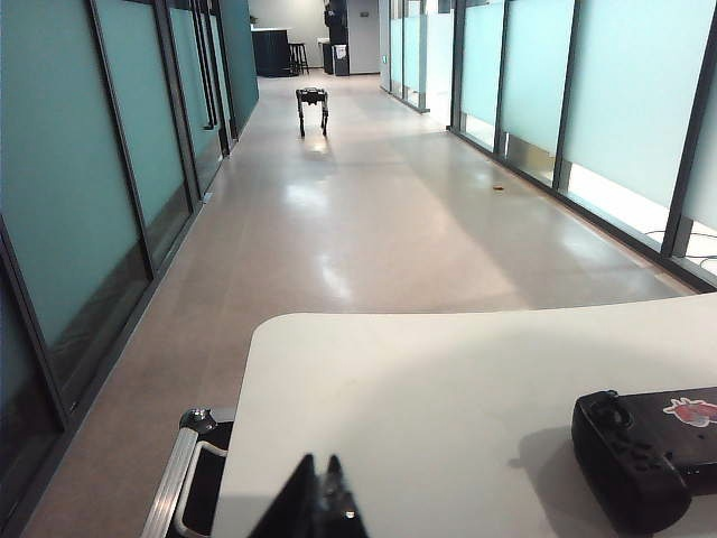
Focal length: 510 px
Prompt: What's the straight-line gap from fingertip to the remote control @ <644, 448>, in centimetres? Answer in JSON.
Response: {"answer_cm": 34}

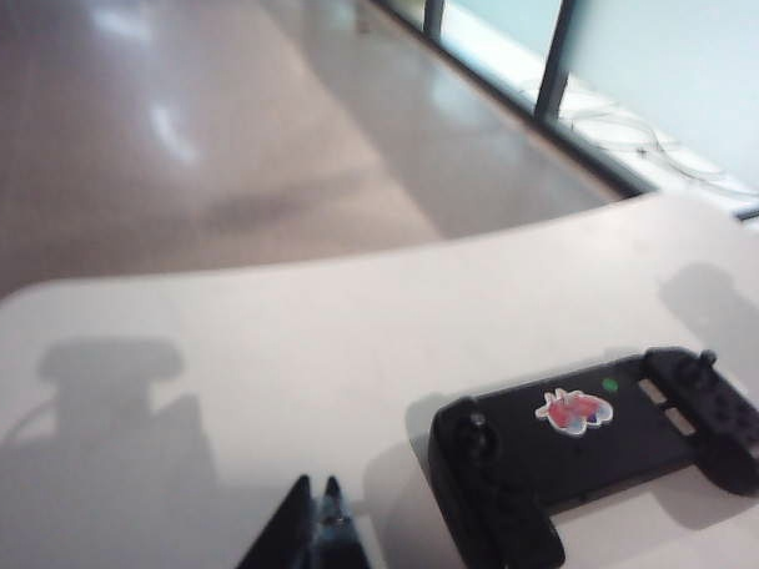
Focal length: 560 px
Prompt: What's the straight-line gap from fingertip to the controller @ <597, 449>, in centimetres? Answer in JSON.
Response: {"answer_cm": 30}

